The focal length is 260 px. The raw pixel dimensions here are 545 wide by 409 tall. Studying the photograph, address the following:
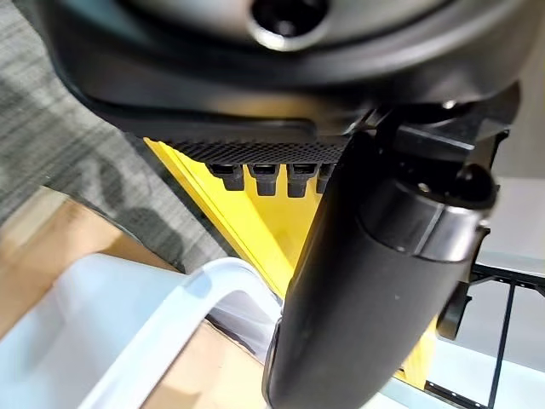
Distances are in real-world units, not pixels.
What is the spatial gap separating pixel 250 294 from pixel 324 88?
265 mm

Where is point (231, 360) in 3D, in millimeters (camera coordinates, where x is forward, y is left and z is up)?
(364, 78, -205)

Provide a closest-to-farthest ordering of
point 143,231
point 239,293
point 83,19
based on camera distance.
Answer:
1. point 83,19
2. point 239,293
3. point 143,231

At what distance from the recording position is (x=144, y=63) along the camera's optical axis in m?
0.045

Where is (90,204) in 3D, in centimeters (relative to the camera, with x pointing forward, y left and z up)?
(53.2, 40.4, 2.2)

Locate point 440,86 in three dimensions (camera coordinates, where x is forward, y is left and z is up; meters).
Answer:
(0.046, -0.028, 0.023)

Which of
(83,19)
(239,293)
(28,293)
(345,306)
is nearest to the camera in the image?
(83,19)

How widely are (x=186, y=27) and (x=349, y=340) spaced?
0.081 metres

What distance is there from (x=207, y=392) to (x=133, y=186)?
457mm

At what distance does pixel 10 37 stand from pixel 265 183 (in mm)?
574

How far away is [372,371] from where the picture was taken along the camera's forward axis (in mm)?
79

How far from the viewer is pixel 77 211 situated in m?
0.389

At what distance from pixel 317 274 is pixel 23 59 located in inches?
25.34

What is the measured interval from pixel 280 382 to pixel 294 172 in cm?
10.0

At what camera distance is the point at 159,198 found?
63.5 centimetres

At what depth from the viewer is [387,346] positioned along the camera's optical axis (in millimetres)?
73

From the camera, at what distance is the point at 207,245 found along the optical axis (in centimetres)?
76.6

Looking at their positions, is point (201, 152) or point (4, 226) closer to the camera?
point (201, 152)

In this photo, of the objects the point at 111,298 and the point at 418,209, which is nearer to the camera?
the point at 418,209

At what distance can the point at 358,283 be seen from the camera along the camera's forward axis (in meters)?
0.065

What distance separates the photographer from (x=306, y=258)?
0.251ft

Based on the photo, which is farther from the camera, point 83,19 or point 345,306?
point 345,306

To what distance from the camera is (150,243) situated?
0.634 meters
